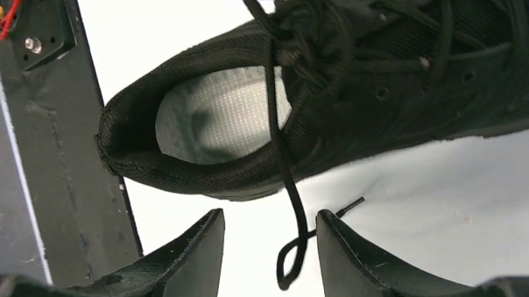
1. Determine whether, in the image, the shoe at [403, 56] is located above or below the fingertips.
above
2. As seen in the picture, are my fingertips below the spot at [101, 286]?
no
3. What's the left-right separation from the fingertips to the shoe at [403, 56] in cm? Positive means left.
-4.6
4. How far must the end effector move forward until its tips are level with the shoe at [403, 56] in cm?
2.3
